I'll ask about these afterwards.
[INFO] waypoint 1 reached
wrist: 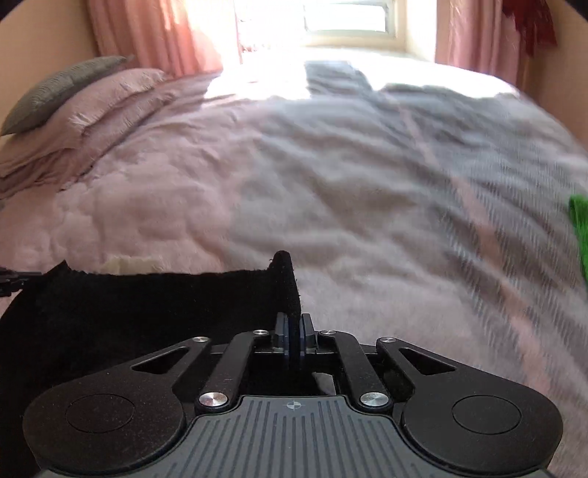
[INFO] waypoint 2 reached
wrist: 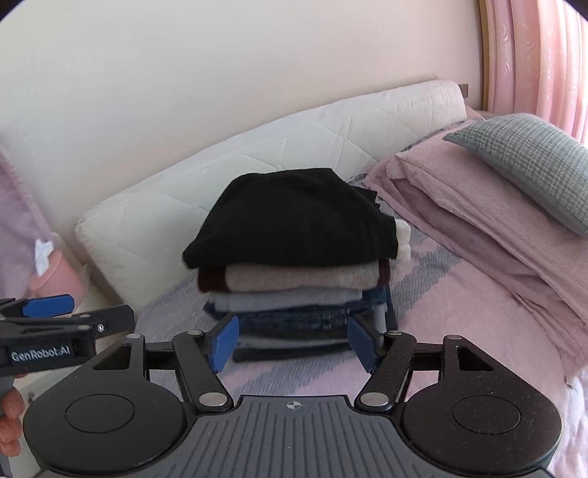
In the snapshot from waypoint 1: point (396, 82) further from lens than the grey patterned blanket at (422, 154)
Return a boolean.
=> true
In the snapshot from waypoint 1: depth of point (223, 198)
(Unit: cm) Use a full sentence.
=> From the look of it, point (223, 198) is 27.1 cm from the camera.
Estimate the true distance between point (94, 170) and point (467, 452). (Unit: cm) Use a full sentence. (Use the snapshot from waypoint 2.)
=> The straight-line distance between point (94, 170) and point (467, 452) is 73.7 cm.
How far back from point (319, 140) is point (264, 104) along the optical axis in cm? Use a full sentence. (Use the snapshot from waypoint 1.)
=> From the viewpoint, point (264, 104) is farther than point (319, 140) by approximately 13.0 cm.
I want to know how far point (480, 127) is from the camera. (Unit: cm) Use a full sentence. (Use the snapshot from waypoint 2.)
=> Seen from the camera, point (480, 127) lies at a depth of 45.8 cm.
